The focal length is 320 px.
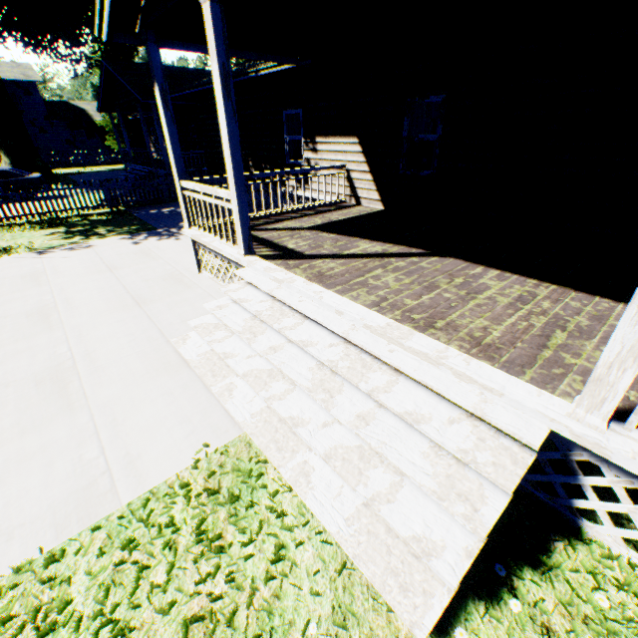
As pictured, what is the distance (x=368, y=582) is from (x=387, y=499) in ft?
1.90

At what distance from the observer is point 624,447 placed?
6.96ft

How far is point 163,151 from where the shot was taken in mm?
17812

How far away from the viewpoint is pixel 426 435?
8.63ft

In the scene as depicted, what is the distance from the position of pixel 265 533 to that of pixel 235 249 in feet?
14.8

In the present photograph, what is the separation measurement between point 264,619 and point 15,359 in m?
5.21

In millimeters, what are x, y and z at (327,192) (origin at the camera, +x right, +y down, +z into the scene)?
(279, -4151, 10500)

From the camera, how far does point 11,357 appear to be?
4902 mm

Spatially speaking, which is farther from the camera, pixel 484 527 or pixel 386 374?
pixel 386 374

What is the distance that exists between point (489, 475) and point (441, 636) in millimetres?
1091

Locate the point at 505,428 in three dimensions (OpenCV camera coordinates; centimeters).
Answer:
(140, 82, 238)

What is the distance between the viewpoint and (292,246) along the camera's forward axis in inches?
245

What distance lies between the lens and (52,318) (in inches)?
234

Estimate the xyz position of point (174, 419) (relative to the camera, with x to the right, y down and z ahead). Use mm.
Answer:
(-1708, 1188, 3783)

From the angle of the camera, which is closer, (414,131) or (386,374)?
(386,374)

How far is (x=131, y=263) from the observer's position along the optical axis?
8.40 meters

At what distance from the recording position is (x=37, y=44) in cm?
2184

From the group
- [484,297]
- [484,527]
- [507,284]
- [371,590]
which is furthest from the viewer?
[507,284]

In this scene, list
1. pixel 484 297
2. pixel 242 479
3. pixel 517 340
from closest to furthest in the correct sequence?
pixel 242 479, pixel 517 340, pixel 484 297

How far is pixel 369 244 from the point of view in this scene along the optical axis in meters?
6.25

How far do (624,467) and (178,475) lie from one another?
360 centimetres

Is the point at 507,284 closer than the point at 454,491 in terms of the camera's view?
No

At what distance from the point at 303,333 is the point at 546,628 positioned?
3.13 m
